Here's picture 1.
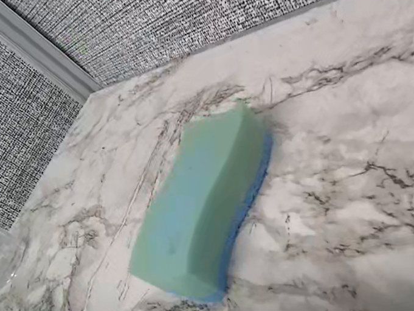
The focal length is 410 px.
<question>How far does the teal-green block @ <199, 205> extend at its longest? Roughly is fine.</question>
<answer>Roughly 114 millimeters at its longest.</answer>
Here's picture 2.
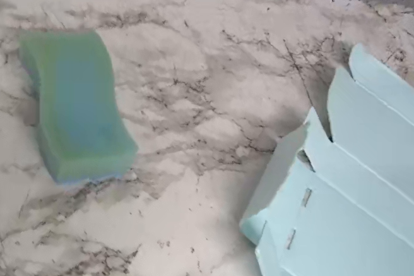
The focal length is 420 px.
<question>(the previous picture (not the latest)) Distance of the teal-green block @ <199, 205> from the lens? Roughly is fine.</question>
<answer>Close to 229 millimeters.</answer>
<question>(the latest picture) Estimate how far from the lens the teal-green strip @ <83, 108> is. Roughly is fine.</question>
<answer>Maybe 306 millimeters.</answer>
